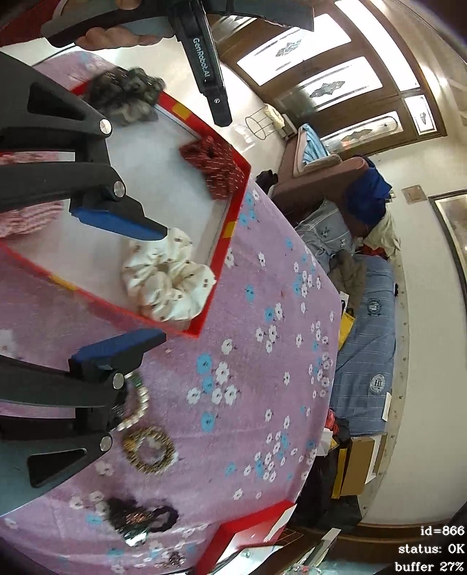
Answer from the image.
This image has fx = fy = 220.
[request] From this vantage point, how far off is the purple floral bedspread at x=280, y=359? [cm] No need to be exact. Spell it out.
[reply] Thirty-five centimetres
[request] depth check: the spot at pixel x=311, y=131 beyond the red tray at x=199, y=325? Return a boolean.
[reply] True
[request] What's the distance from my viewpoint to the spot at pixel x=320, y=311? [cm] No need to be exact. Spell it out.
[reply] Forty-seven centimetres
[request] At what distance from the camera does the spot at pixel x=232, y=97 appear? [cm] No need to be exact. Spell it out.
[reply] One hundred eighty-eight centimetres
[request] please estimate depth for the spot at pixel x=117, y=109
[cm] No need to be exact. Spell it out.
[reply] Sixteen centimetres
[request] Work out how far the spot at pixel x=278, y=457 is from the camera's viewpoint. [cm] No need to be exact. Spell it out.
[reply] Thirty-two centimetres
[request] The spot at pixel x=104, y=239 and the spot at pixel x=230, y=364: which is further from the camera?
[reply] The spot at pixel x=230, y=364
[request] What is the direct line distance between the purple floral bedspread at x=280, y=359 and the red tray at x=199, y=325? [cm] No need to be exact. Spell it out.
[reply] Twenty centimetres
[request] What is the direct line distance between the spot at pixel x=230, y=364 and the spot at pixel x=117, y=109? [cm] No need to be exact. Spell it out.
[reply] Thirty-four centimetres
